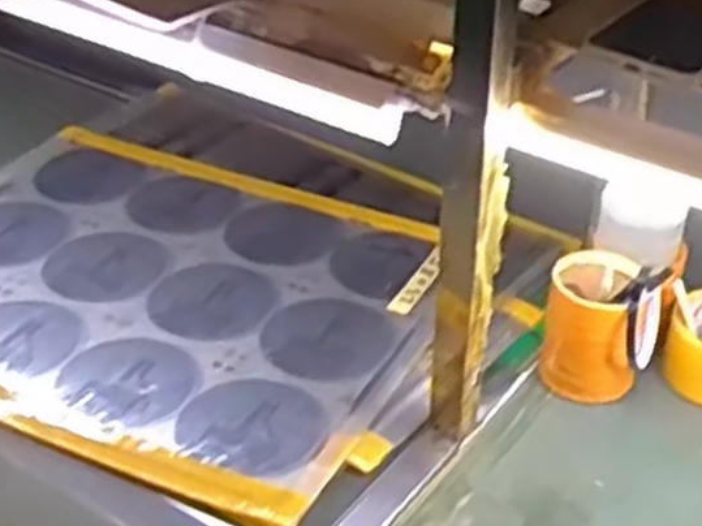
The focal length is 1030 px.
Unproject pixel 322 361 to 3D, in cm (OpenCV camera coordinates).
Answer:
(-2.5, 8.6, 89.4)

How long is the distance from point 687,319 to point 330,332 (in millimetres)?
311

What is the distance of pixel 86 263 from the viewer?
99.4 centimetres

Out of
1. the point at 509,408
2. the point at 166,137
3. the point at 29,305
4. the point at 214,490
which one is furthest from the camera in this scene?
the point at 166,137

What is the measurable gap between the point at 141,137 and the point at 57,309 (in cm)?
28.5

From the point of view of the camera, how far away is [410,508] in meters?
0.76

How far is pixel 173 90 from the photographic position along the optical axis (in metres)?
1.13

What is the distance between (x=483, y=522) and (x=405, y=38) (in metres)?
0.37

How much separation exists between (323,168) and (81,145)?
10.39 inches

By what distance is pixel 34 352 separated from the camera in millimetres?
884

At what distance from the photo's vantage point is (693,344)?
33.37 inches

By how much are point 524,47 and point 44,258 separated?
0.53m

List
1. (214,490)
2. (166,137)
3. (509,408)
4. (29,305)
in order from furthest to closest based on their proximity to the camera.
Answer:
(166,137), (29,305), (509,408), (214,490)

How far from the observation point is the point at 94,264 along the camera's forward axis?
992 millimetres

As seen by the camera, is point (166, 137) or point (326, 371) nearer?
point (326, 371)

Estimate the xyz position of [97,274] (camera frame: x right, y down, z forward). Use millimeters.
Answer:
(-237, 12, 980)

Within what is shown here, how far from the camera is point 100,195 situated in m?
1.10

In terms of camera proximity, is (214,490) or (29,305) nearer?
(214,490)

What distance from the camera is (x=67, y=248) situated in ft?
3.33

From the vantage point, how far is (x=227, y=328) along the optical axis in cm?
92.2

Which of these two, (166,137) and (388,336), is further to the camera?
(166,137)

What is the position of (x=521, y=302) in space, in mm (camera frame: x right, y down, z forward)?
(157, 37, 946)

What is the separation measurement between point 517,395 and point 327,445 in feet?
0.58
